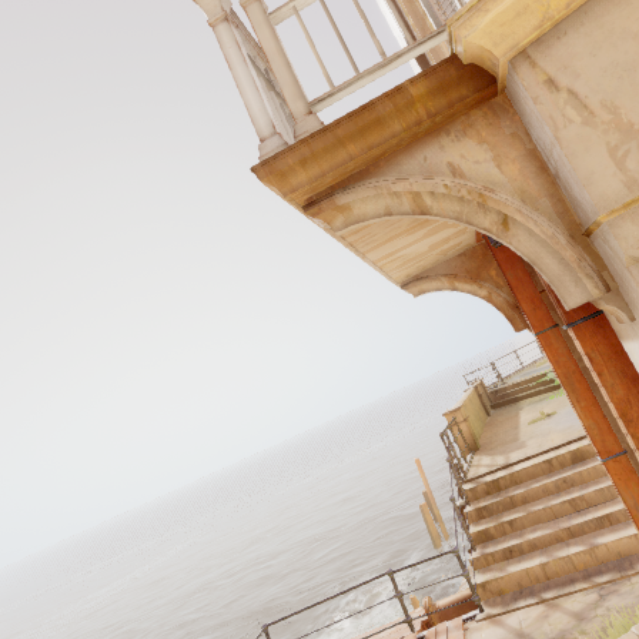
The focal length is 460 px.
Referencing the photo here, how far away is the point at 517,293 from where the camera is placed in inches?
146

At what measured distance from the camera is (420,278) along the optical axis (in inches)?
184

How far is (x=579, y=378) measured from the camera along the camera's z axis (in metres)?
3.52

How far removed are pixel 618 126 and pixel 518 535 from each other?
8028mm

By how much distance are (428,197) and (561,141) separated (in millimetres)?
590

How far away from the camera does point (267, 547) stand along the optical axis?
56.9 metres

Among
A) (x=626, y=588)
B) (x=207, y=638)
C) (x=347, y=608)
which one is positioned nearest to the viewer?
(x=626, y=588)

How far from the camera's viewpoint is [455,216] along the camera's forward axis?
197 centimetres

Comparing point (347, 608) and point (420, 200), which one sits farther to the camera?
point (347, 608)

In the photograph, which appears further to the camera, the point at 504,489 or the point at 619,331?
the point at 504,489

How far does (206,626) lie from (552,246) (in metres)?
45.0

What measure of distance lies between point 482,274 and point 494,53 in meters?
3.06

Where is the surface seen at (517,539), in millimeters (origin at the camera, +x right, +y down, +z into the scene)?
(3351, 3665, 7638)

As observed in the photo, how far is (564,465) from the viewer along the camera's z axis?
845cm

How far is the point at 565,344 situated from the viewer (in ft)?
11.7

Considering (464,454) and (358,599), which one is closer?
(464,454)

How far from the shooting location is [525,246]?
186cm

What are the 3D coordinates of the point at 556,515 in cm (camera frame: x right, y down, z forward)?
(409, 332, 767)

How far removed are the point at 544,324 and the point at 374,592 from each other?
95.4 feet

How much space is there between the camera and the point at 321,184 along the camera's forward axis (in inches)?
81.6

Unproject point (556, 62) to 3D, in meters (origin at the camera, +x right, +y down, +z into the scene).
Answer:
(0.89, -0.96, 1.54)

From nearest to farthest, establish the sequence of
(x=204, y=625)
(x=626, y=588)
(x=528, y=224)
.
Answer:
1. (x=528, y=224)
2. (x=626, y=588)
3. (x=204, y=625)

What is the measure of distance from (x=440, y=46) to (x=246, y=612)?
41.8 m
